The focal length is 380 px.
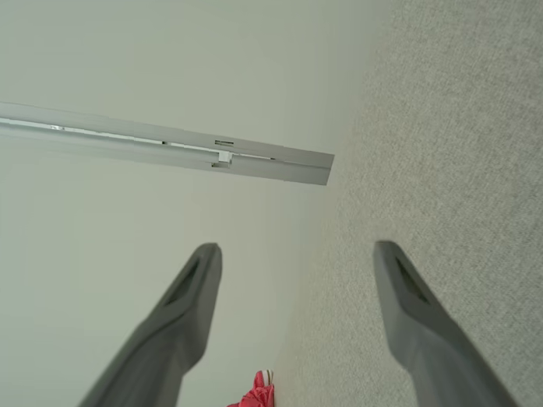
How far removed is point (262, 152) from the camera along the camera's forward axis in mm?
777

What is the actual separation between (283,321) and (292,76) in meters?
0.64

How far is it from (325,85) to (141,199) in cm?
43.3

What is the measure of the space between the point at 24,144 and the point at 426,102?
0.72 m

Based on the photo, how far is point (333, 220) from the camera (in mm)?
402

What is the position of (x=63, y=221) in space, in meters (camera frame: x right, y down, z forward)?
(-0.433, 0.038, 0.809)

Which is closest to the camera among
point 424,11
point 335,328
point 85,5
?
point 424,11

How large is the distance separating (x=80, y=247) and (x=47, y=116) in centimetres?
29.2

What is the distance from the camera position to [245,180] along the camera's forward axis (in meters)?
0.80

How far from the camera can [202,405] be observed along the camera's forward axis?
120.3 cm

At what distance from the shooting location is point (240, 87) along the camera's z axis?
708 millimetres

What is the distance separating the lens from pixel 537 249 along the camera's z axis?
5.95 inches

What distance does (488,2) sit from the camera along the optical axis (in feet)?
0.65

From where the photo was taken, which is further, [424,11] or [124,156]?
[124,156]

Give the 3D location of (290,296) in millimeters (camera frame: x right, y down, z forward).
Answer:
(51, 240, 984)

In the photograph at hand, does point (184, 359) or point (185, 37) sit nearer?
point (184, 359)

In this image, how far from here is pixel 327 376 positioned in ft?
1.16

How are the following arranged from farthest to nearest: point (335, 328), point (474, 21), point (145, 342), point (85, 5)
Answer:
1. point (85, 5)
2. point (335, 328)
3. point (474, 21)
4. point (145, 342)

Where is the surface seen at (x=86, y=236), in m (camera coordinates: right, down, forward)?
(-0.399, 0.071, 0.834)

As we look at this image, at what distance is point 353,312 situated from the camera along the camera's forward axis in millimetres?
309

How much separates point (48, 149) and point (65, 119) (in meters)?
0.07

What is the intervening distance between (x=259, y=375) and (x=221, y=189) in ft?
1.23
